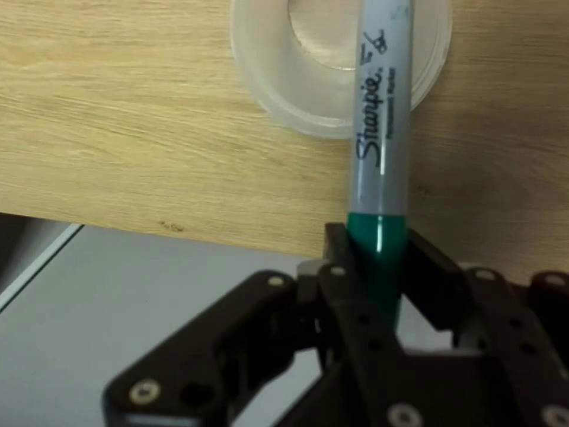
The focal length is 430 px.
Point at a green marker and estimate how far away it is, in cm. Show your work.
Location: (376, 224)
Edges: (351, 160), (407, 162)
Span in pixels = √((407 - 351)² + (162 - 160)²) = 56 px
Actual span ≈ 1.9 cm
Distance = focal length × actual span / span in pixels = 430 × 1.9 / 56 = 14.6 cm
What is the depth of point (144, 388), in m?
0.087
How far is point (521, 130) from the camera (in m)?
0.309
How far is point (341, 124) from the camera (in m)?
0.272
